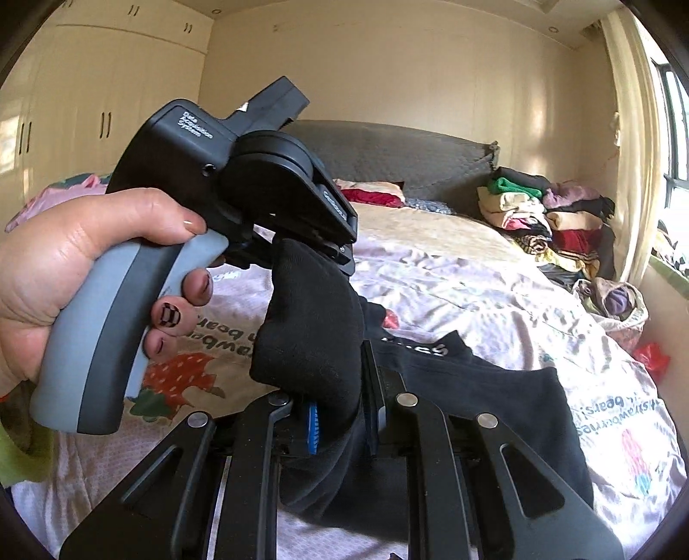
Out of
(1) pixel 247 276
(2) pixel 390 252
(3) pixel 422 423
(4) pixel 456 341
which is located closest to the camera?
(3) pixel 422 423

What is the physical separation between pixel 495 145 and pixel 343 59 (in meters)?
1.484

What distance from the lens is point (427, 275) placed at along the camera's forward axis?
22.17 inches

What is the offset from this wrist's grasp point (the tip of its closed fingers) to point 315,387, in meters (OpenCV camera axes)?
(-0.010, -0.002, -0.048)

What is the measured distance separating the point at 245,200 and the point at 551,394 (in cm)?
33.1

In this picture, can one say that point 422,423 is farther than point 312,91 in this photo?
No

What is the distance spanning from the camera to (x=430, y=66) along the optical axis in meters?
1.592

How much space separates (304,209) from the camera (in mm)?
111

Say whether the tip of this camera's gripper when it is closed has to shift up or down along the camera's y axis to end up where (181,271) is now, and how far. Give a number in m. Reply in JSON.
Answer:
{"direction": "up", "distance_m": 0.041}

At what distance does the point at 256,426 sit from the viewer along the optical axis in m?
0.064

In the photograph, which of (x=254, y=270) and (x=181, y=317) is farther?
(x=254, y=270)

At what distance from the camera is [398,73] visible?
66.31 inches

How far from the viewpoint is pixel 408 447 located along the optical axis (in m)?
0.062

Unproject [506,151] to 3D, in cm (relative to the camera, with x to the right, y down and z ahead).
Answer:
(140.1, -111.5, 173.4)

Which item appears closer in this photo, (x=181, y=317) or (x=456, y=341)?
(x=181, y=317)

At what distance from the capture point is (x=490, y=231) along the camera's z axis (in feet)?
4.155

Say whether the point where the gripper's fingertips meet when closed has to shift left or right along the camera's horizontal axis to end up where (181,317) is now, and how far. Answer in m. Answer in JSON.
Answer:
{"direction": "left", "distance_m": 0.063}

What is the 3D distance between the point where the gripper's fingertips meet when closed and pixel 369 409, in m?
0.053

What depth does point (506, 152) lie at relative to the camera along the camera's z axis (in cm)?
173.6

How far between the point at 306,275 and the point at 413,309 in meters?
0.344

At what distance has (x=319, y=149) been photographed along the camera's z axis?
6.181ft

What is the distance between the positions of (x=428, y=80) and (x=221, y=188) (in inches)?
94.74

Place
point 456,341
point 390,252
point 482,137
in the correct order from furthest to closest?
1. point 482,137
2. point 390,252
3. point 456,341

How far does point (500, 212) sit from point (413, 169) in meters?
0.735

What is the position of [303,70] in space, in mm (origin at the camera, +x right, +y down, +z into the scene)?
(-350, -1913, 1805)

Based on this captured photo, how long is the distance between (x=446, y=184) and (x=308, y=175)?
1950mm

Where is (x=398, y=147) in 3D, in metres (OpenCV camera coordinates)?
(0.426, -1.018, 1.778)
